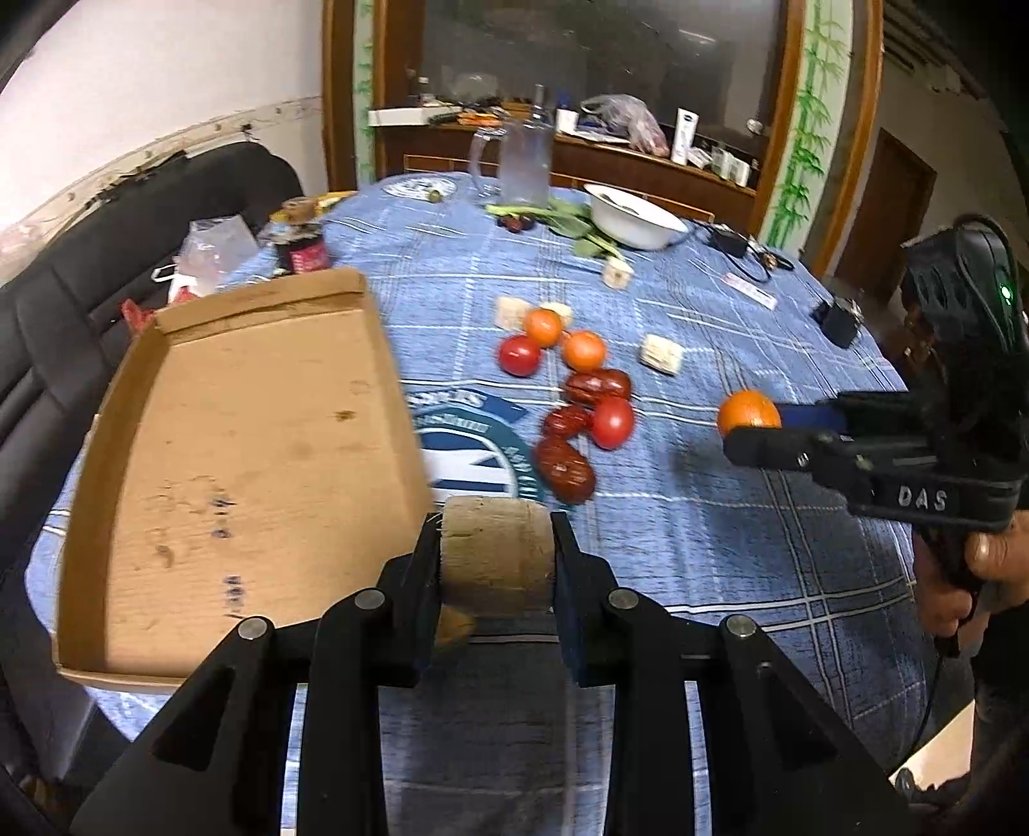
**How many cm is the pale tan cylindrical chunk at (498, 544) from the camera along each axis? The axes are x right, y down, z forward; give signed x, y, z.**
(0.1, 3.1, 9.7)

